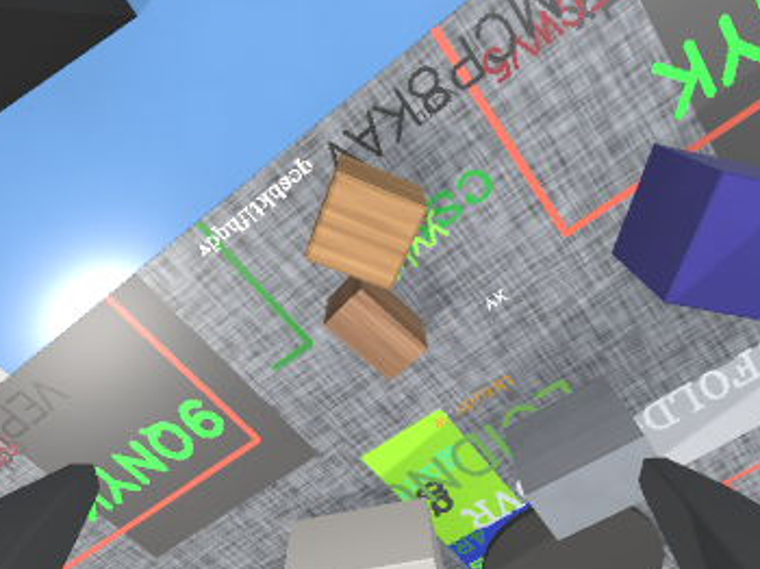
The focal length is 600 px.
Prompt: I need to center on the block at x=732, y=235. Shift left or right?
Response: right

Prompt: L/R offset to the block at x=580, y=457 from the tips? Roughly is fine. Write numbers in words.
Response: three inches to the right

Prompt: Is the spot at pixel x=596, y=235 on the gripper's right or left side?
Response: right

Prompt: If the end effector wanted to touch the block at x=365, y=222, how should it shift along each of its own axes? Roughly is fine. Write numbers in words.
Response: zero inches to the left, then one inch up, then four inches forward

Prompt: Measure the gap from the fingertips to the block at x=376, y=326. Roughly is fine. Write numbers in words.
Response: five inches

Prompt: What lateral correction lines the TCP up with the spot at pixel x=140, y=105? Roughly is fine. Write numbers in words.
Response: three inches to the left

